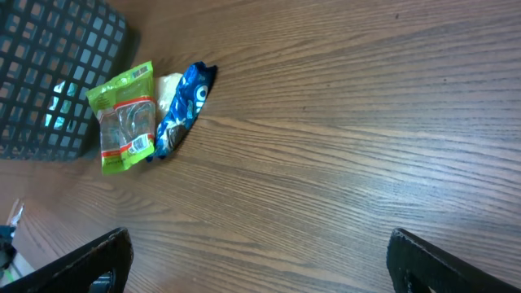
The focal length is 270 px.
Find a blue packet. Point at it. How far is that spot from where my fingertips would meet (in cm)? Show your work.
Where the fingertips would meet: at (257, 242), depth ≈ 9.5 cm
Blue packet: at (196, 82), depth ≈ 42.5 cm
Forward = object depth − fingertip depth = 42.5 − 9.5 = 33.0 cm
Right of the fingertips ≈ -9.9 cm
Down from the fingertips ≈ -13.6 cm
Total distance = √(forward² + right² + down²) = √(33.0² + (-9.9)² + (-13.6)²) = 37.0 cm
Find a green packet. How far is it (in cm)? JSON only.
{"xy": [122, 101], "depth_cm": 46.2}
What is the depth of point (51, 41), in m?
0.477
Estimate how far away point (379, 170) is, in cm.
28.3
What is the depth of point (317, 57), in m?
0.355
